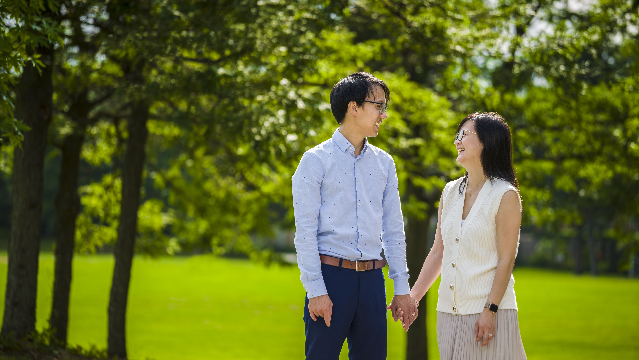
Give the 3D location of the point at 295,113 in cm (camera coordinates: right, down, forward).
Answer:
(-28, -77, 1348)

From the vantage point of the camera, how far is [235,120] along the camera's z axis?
12.7 meters

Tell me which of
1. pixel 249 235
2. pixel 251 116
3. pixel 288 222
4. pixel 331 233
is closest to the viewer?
pixel 331 233

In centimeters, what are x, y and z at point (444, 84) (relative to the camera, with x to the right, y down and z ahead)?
(206, -157, 1927)

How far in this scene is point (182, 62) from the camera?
14.0m

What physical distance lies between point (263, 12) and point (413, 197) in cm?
610

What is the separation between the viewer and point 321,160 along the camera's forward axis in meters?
5.98

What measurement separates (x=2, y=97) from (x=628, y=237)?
15732mm

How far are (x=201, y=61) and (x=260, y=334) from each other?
90.0ft

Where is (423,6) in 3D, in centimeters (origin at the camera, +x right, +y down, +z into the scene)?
(147, -247, 1661)

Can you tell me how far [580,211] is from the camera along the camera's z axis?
54812mm

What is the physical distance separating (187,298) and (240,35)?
163 feet

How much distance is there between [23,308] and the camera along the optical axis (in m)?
12.3

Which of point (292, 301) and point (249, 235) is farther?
point (292, 301)

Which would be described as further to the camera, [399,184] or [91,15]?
[399,184]

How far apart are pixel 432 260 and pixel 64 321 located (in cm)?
1148

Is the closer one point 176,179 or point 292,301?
point 176,179

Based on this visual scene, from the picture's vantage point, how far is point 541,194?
72.3ft

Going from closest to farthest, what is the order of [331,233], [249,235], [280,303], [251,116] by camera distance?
[331,233]
[251,116]
[249,235]
[280,303]

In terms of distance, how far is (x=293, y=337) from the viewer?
40.2 m

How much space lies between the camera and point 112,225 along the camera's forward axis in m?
22.7

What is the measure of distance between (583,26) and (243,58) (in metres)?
6.49

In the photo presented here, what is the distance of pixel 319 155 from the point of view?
19.7ft
